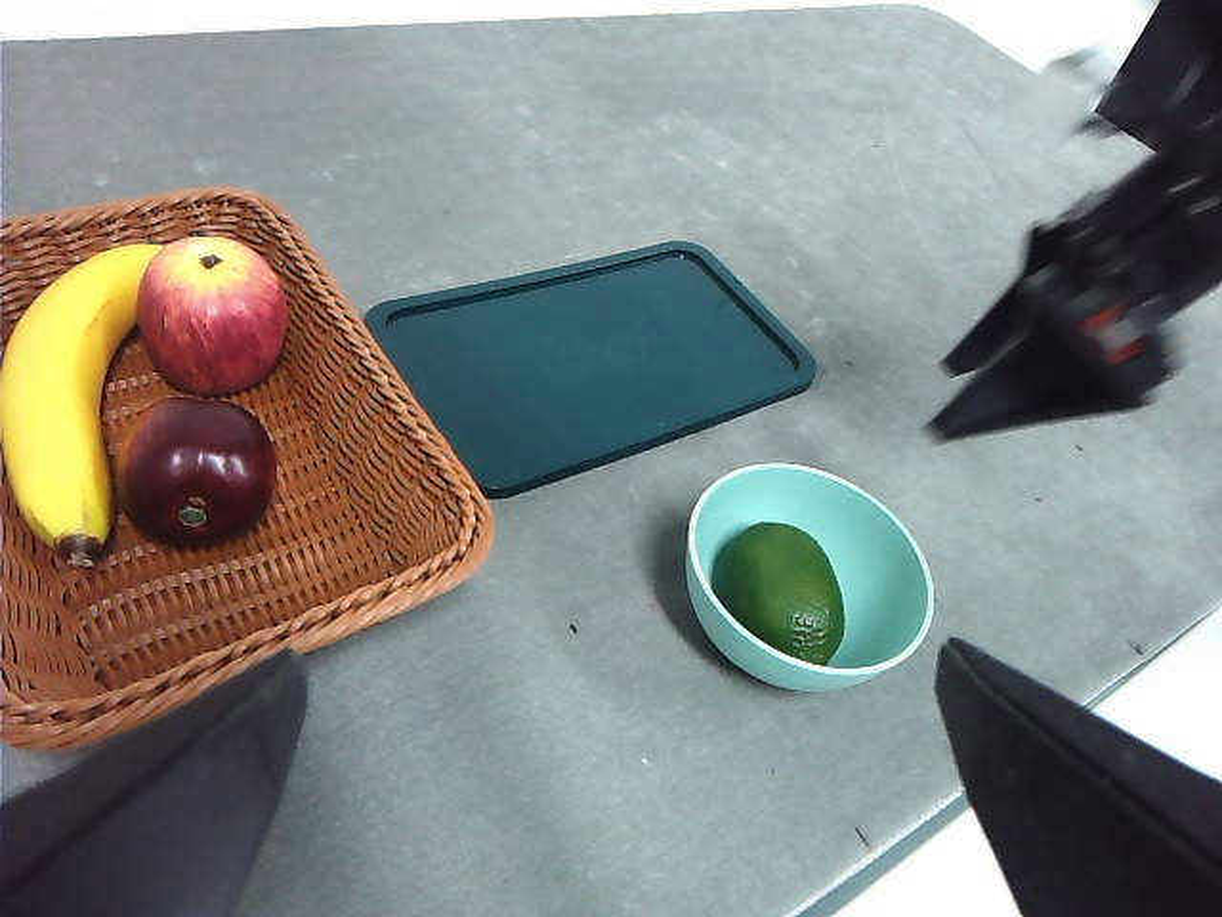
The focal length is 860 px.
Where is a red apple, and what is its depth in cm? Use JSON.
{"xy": [212, 318], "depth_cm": 41.7}
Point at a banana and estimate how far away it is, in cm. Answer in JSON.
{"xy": [52, 394], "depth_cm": 38.9}
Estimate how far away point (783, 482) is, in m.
0.46
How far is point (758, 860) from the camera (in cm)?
36.7
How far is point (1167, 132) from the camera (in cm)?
32.8
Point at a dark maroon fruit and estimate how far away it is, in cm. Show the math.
Pixel: (193, 467)
Edge pixels: (198, 400), (198, 547)
Span in pixels = 547 - 400 = 147 px
True span: about 6.5 cm
Distance from the camera = focal length * true span / span in pixels = 860 * 6.5 / 147 = 38.0 cm
